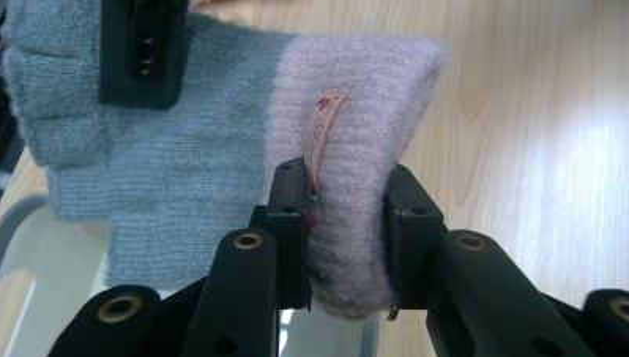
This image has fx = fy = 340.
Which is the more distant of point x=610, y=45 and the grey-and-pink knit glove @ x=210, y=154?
That would be point x=610, y=45.

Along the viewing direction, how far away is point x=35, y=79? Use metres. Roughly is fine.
Maybe 0.11 m.

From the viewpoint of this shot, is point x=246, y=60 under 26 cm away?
yes

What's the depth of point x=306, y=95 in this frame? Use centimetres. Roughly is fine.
Around 11 cm.

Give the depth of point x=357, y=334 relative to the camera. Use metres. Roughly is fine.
Close to 0.22 m.

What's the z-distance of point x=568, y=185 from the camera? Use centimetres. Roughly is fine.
Roughly 21 cm.

